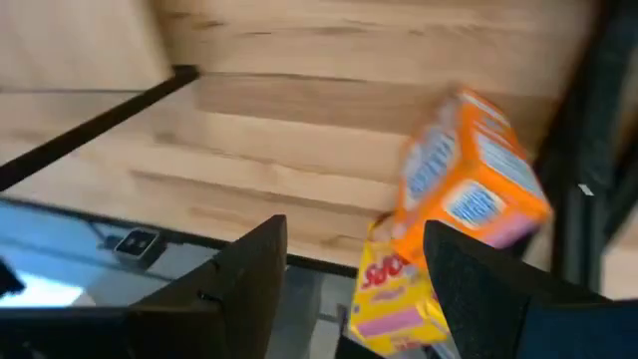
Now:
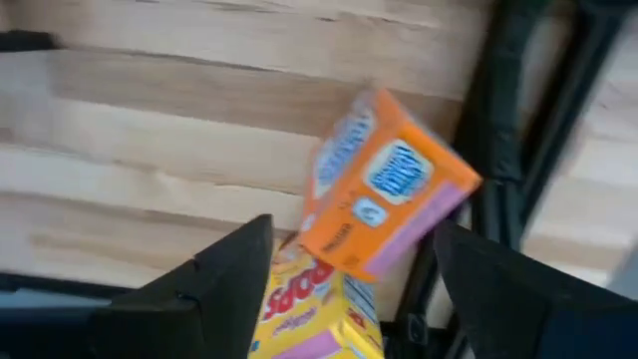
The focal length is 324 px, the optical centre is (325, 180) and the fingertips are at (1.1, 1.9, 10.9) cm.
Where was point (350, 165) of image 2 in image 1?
[433, 191]
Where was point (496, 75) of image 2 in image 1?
[597, 82]
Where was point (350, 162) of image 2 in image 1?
[433, 187]
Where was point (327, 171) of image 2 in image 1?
[415, 183]
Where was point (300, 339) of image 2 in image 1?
[392, 310]
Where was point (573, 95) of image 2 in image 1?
out of view
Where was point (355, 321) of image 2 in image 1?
[435, 302]
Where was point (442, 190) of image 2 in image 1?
[513, 220]
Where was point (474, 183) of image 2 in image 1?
[545, 213]
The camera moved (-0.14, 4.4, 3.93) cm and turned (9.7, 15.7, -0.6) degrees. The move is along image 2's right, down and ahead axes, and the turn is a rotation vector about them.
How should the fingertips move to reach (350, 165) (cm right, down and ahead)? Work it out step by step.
Same point in image 1: (433, 191)
Lens distortion: small
Corrected for the turn = (433, 191) rotated by (-9.7, -15.7, 0.6) degrees = (341, 246)
Parallax in y = 246 - 165 = 81 px
Pixels from centre = 246 - 180 = 66 px
Depth = (focal length * move down - pixels from centre * move ahead) / parallax = (324 * 4.4 - 66 * 3.93) / 81 = (1425.6 - 259.38) / 81 = 1166.22 / 81 = 14.4 cm
Right of the camera = (x - centre x) * depth / focal length = (350 - 325) * 14.4 / 324 = 1.1 cm
Down from the camera = (y - centre y) * depth / focal length = (165 - 180) * 14.4 / 324 = -0.7 cm
From the fingertips = (right, down, depth) - fingertips = (1.1, -0.7, 14.4) - (1.1, 1.9, 10.9) = (0.0, -2.6, 3.5) cm
Between the fingers? no
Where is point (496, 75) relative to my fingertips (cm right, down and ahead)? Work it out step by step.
Same point in image 1: (597, 82)
Lens distortion: small
Corrected for the turn = (597, 82) rotated by (-9.7, -15.7, 0.6) degrees = (466, 152)
Parallax in y = 152 - 75 = 77 px
Pixels from centre = 152 - 180 = -28 px
Depth = (focal length * move down - pixels from centre * move ahead) / parallax = (324 * 4.4 - (-28) * 3.93) / 77 = (1425.6 - (-110.04)) / 77 = 1535.64 / 77 = 19.9 cm
Right of the camera ~ 10.6 cm
Down from the camera ~ -6.6 cm
From the fingertips = (right, down, depth) - fingertips = (10.6, -6.6, 19.9) - (1.1, 1.9, 10.9) = (9.5, -8.5, 9.0) cm
Between the fingers? no
